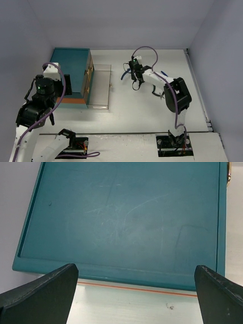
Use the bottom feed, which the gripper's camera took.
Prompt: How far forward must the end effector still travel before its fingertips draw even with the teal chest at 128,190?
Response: 12.5cm

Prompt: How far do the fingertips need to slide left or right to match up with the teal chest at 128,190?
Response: left 1.1cm

